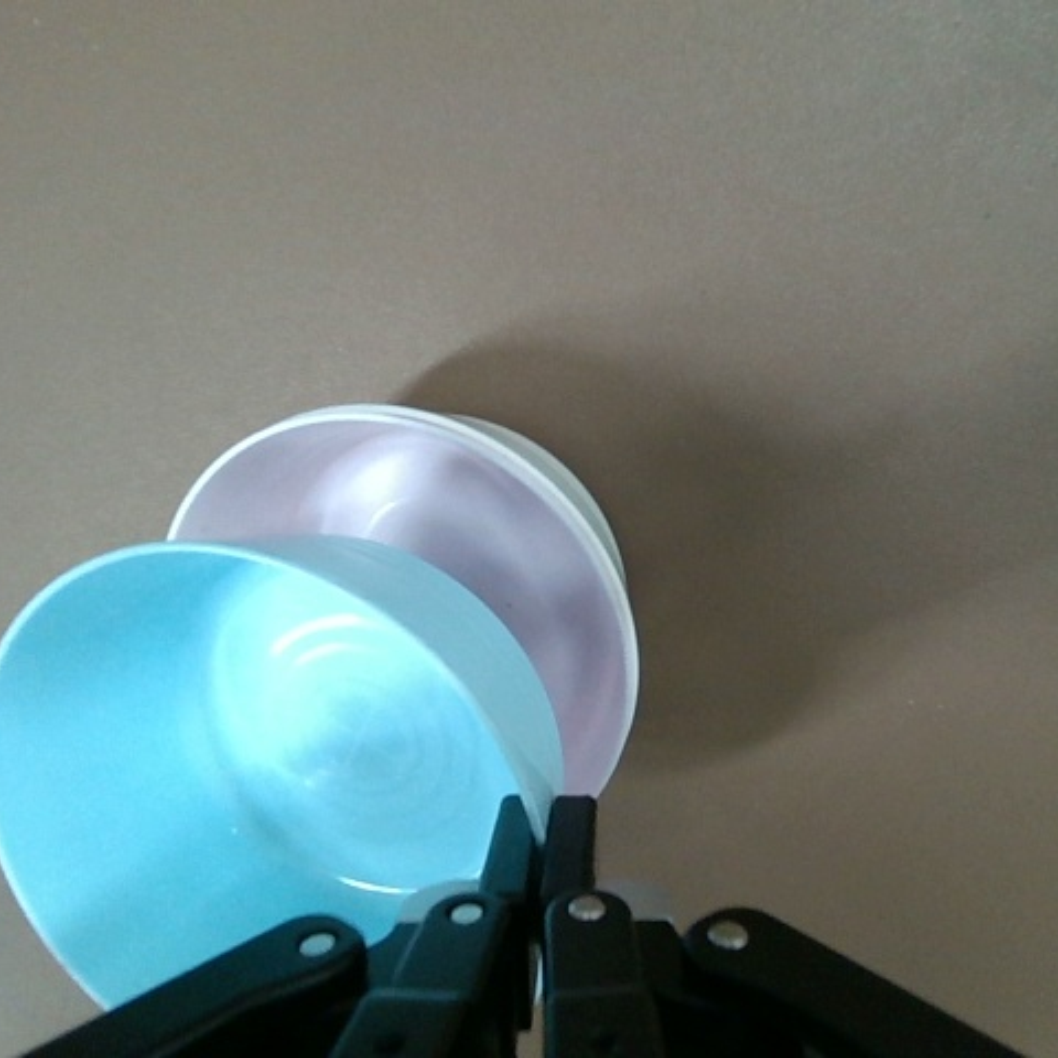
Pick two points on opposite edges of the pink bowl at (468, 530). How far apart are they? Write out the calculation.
Physical span ≈ 11.4 cm
Edges: (260, 432), (637, 673)
Apparent span = √((637 − 260)² + (673 − 432)²) = 447 px
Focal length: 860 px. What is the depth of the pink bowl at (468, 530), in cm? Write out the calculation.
Distance = focal length × physical span / apparent span = 860 × 11.4 / 447 = 21.9 cm
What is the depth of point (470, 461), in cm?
21.7
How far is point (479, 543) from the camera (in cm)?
22.4
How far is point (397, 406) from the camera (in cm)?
22.8
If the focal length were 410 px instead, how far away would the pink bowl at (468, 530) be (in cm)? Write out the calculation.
Distance = focal length × physical span / apparent span = 410 × 11.4 / 447 = 10.5 cm
